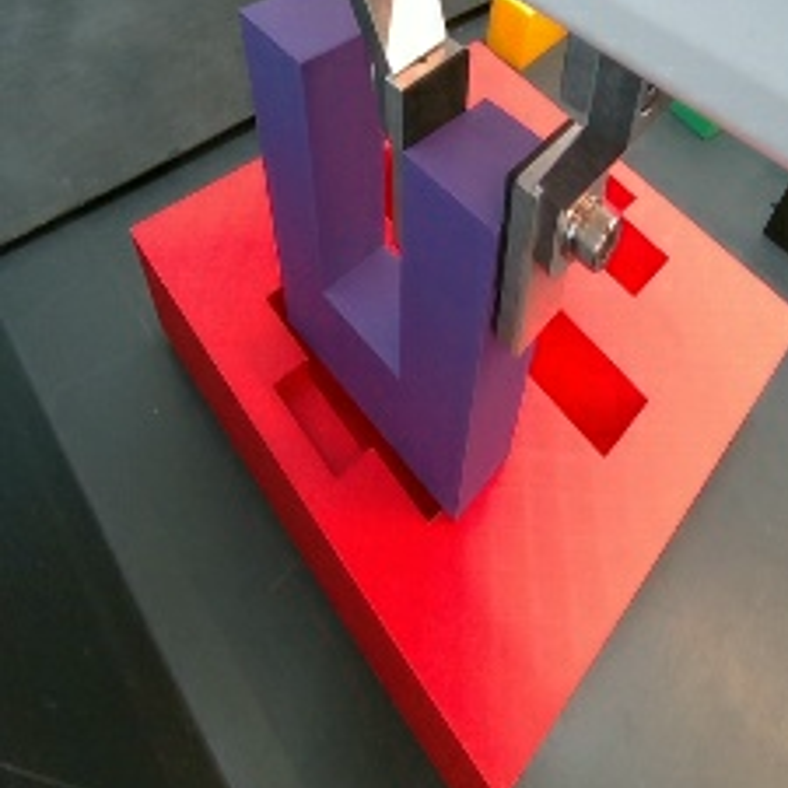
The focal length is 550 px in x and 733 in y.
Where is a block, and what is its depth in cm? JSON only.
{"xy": [520, 33], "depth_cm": 43.2}
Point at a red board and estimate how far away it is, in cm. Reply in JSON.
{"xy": [481, 628], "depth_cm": 18.1}
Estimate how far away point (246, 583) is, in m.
0.231
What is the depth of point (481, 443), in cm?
17.6
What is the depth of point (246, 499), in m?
0.249
